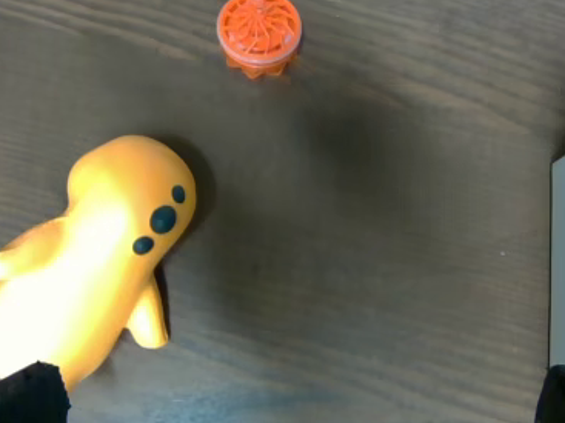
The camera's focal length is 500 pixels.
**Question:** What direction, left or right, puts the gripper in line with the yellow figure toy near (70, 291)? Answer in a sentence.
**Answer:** The side of the gripper that the yellow figure toy near (70, 291) is on is the left.

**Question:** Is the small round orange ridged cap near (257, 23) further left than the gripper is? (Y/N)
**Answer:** Y

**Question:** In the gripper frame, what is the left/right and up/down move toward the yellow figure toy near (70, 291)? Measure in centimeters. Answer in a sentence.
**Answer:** The sideways and vertical offset from the gripper's axis to the yellow figure toy near (70, 291) is 9.9 centimeters left and 5.5 centimeters down.

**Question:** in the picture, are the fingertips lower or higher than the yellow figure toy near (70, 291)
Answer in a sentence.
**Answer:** In the picture, the fingertips appear lower than the yellow figure toy near (70, 291).

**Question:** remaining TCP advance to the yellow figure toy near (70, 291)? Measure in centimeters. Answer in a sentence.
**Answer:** In the pointing direction, the distance still to close between the jaws and the yellow figure toy near (70, 291) is 11.1 centimeters.

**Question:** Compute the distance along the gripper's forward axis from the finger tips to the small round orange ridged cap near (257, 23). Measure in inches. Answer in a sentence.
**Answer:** The axial distance from the jaws to the small round orange ridged cap near (257, 23) is 10.0 inches.

